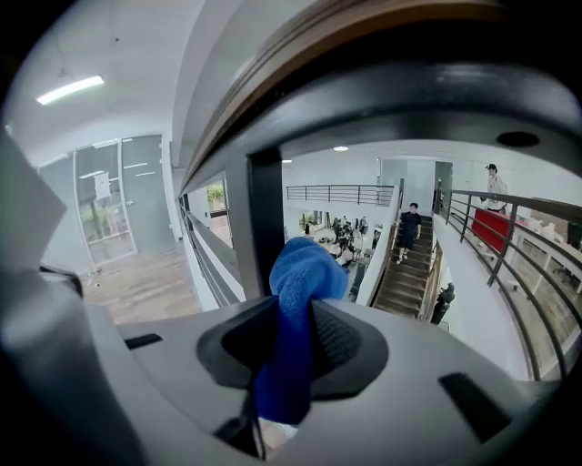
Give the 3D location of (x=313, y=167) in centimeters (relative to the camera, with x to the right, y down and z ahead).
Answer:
(107.3, -320.6, 697.9)

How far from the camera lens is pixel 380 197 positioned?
16.956 ft

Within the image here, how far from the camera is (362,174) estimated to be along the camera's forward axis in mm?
5410

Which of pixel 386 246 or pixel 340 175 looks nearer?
pixel 386 246

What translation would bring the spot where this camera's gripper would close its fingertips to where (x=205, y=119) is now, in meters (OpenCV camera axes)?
(-2.704, -3.371, 3.018)

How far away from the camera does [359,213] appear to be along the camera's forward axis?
223.28 inches

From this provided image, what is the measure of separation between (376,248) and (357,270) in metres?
2.357

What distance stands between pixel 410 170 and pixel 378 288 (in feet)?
18.430

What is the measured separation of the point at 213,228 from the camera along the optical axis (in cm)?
621.0

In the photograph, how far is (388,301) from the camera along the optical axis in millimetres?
2888

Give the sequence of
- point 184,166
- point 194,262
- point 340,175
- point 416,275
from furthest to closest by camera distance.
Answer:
point 340,175, point 184,166, point 416,275, point 194,262

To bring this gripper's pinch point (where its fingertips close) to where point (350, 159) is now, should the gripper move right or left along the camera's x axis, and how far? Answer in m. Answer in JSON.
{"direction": "right", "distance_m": 2.581}

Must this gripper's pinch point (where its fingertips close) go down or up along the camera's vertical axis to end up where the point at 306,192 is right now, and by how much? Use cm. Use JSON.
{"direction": "up", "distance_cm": 201.6}

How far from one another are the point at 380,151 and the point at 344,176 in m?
1.953

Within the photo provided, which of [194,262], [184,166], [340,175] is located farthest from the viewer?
[340,175]

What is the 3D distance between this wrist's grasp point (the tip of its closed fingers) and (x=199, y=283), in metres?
1.526

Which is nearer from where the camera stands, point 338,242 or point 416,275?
point 416,275

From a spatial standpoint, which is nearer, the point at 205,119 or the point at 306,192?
the point at 205,119

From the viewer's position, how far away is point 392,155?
433.6 centimetres

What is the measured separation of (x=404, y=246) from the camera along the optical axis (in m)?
3.577

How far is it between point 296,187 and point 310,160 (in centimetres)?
181.5

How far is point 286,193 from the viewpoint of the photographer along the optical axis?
8.605m

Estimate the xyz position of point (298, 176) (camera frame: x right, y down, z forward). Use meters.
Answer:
(0.319, -3.023, 7.753)

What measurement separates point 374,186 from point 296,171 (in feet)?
14.562

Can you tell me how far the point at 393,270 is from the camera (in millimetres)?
3340

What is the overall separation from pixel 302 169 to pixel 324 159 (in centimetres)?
147.7

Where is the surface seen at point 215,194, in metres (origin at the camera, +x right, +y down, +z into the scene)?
(-3.800, -1.636, 6.124)
